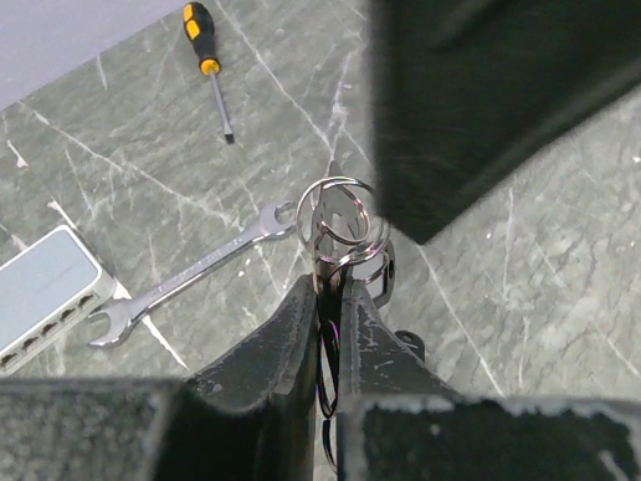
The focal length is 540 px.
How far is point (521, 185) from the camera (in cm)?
40.6
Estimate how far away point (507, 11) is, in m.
0.073
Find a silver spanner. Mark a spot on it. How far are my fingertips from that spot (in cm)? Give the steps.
Where the fingertips would meet: at (335, 287), depth ≈ 14.9 cm
Silver spanner: at (123, 311), depth ≈ 37.9 cm
Forward = object depth − fingertip depth = 37.9 − 14.9 = 23.0 cm
Right of the fingertips ≈ -16.0 cm
Down from the fingertips ≈ 4.4 cm
Distance = √(forward² + right² + down²) = √(23.0² + (-16.0)² + 4.4²) = 28.4 cm
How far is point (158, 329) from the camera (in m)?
0.370
